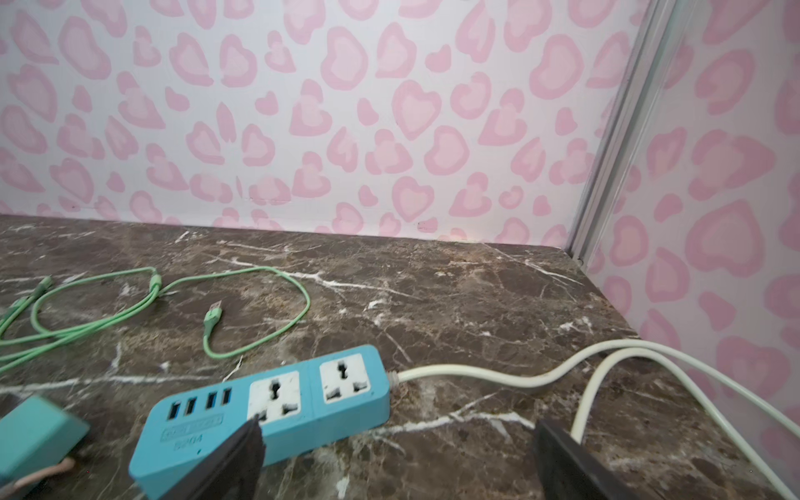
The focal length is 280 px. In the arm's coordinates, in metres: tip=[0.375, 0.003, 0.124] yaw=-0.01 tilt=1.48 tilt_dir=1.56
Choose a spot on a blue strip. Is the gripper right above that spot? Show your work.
Blue strip: pixel (278, 414)
Spot straight below the gripper: below the image
Offset right in the image ≈ -0.080 m
Offset up in the image ≈ 0.051 m
Image right, in the arm's axes = (cos(yaw), sin(yaw)) = (cos(-0.01), sin(-0.01)) = (1.000, -0.010)
Image up, in the arm's axes = (-sin(yaw), cos(yaw)) = (0.010, 1.000)
Move = offset right × image right + offset up × image up = -0.080 × (1.000, -0.010) + 0.051 × (0.010, 1.000) = (-0.079, 0.052) m
New position = tip + move = (0.375, 0.003) + (-0.079, 0.052) = (0.296, 0.055) m
Length of the move = √((-0.079)² + 0.052²) = 0.095 m
Lined up (within 0.02 m)? 0.095 ≥ 0.02, so no
